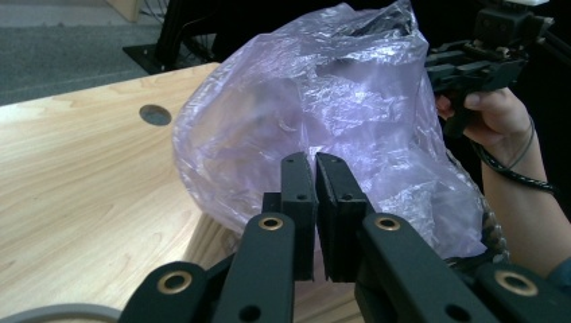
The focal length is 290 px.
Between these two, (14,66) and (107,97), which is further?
(14,66)

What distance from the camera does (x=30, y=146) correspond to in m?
0.34

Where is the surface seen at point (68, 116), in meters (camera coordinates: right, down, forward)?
(-0.293, -0.061, 0.391)

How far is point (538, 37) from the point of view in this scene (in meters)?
0.29

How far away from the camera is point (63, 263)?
0.28 metres

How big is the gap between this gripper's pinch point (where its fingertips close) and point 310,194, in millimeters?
31

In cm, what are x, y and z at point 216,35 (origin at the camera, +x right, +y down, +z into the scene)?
(-37.3, -67.9, 156.9)

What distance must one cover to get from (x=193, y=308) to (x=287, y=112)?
0.10 m

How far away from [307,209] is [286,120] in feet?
0.20

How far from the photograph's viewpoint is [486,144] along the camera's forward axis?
36.0 centimetres

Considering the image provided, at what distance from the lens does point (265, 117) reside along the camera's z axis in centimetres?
13.5

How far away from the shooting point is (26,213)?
296 mm

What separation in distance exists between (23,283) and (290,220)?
31.7 cm

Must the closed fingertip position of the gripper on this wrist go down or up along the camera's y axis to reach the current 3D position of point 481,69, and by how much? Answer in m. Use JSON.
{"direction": "up", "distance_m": 0.099}

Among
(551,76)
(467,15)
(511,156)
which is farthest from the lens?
(467,15)

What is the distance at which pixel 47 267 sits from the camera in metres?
0.28

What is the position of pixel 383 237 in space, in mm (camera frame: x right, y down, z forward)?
(22, 17, 64)

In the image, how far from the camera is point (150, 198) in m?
0.37

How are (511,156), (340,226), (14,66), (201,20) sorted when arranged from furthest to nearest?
(201,20)
(14,66)
(511,156)
(340,226)

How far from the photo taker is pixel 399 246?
6.1 centimetres

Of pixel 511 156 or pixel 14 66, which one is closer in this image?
pixel 511 156

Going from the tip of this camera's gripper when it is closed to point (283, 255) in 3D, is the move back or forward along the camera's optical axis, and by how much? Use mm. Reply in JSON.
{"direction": "back", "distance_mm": 54}

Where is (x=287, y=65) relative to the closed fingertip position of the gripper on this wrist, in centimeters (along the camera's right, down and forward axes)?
(-0.9, -5.7, 3.8)

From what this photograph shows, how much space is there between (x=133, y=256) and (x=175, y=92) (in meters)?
0.32

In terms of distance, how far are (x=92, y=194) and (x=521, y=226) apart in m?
0.55

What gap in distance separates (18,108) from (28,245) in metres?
0.19

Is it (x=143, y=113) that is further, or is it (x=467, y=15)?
(x=467, y=15)
